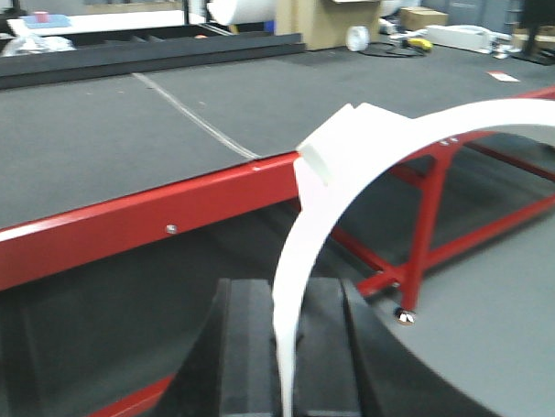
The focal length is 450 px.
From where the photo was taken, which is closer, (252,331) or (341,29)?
(252,331)

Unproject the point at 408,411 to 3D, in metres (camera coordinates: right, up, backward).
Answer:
(0.019, -0.029, -0.067)

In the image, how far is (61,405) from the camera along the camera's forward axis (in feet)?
4.442

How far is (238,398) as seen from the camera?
7.8 cm

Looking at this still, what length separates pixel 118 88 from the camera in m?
1.510

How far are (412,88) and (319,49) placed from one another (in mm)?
761

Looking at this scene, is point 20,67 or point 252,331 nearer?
point 252,331

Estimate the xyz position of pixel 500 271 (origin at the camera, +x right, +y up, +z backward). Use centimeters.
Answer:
(93.1, -26.3, -190.7)

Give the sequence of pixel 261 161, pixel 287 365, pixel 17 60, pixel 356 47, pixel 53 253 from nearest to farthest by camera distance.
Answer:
1. pixel 287 365
2. pixel 53 253
3. pixel 261 161
4. pixel 17 60
5. pixel 356 47

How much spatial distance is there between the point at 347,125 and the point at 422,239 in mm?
1324

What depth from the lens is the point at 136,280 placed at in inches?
72.28

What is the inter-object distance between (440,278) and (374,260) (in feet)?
1.056

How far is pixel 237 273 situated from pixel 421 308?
72.5 cm

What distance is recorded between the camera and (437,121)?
11.6 cm

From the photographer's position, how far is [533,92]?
1.492 m

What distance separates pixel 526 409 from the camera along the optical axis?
4.418ft

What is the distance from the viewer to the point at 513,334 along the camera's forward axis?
5.265 ft

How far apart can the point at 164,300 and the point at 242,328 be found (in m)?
1.715

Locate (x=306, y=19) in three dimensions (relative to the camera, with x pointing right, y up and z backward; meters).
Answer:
(0.137, 0.891, -2.107)

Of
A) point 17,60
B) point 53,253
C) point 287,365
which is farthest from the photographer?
point 17,60

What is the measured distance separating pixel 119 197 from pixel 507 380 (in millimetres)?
1292

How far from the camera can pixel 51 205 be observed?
2.593ft
